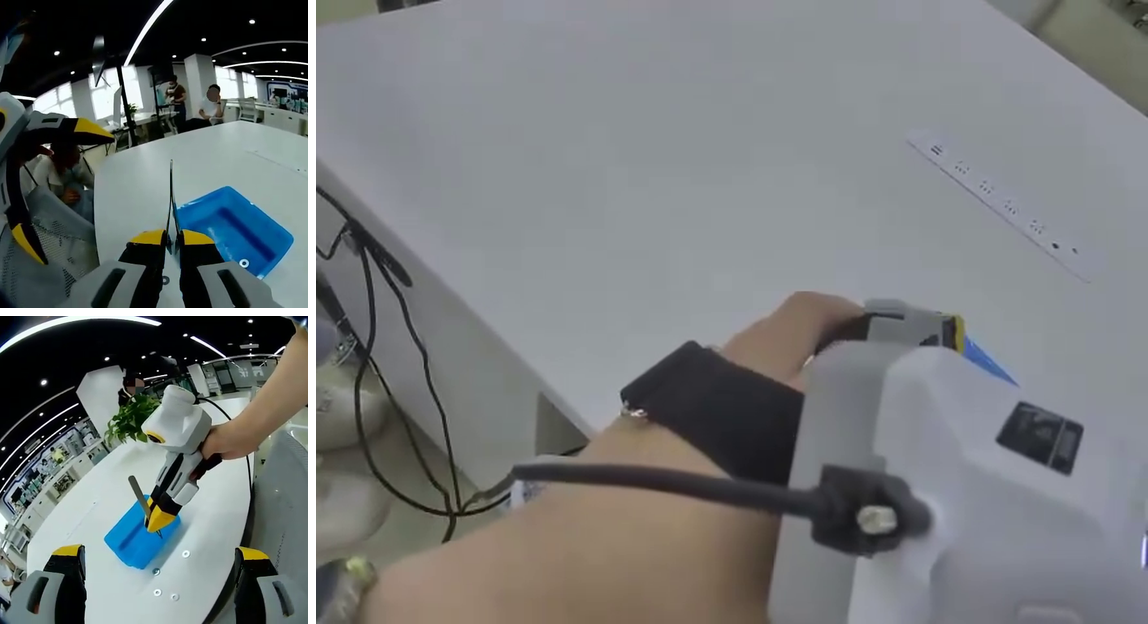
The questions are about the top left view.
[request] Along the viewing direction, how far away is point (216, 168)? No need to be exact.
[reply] approximately 38 centimeters
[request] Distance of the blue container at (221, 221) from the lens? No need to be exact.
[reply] approximately 20 centimeters
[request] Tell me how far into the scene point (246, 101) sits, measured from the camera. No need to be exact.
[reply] approximately 224 centimeters
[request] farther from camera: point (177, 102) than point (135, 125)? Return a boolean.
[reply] true
